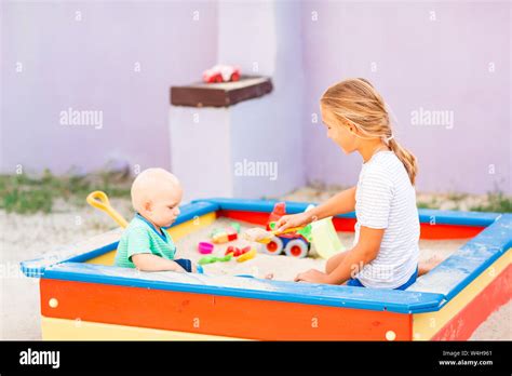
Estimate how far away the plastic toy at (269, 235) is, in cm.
304.3
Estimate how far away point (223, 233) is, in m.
3.797
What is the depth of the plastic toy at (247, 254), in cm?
362.1
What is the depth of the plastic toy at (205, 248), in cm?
369.1
